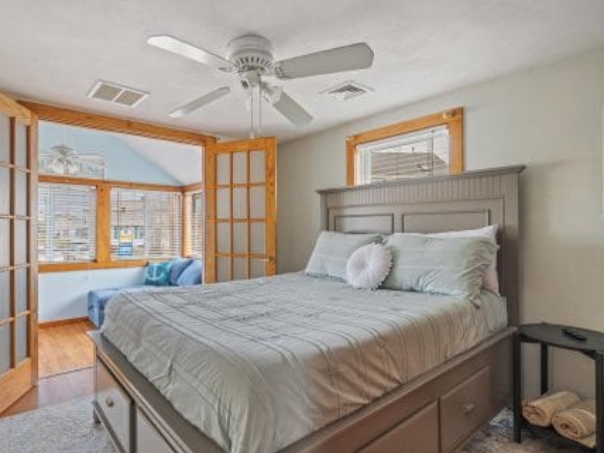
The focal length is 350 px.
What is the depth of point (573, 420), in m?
1.893
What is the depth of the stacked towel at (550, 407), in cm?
205.2
